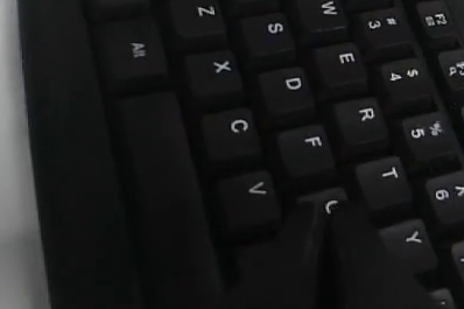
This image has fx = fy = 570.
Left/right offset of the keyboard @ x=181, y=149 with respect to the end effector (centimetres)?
3.8 cm left
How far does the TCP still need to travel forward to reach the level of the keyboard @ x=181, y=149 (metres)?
0.039 m
